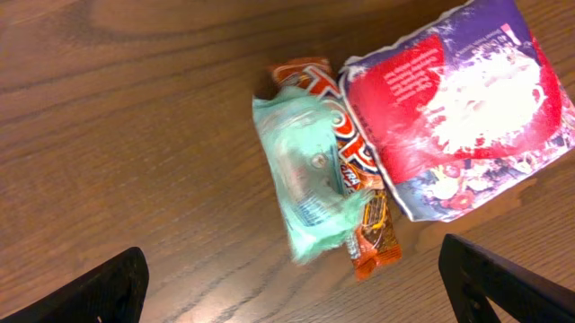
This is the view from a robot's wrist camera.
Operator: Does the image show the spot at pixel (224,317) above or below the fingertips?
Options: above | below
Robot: below
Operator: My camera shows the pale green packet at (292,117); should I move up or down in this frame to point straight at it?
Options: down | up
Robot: up
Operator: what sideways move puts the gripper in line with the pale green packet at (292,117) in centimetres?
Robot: right by 0.4 cm
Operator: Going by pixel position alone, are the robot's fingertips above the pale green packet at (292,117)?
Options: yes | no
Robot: no
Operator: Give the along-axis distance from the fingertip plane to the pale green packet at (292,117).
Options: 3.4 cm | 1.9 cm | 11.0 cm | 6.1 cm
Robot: 11.0 cm
